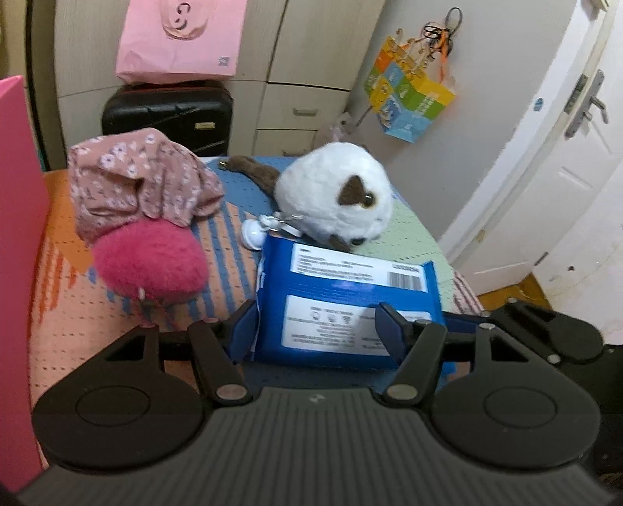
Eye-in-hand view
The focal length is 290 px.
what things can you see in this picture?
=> there's a fluffy plush, a blue packet, a pink fuzzy ball, a flowery cloth, some bags, a black case, cabinets and a door.
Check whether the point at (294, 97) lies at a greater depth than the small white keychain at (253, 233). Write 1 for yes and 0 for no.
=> 1
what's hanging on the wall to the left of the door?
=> it's a colorful gift bag, with something dark and wiry hanging by it.
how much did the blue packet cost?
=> can't tell from the photo
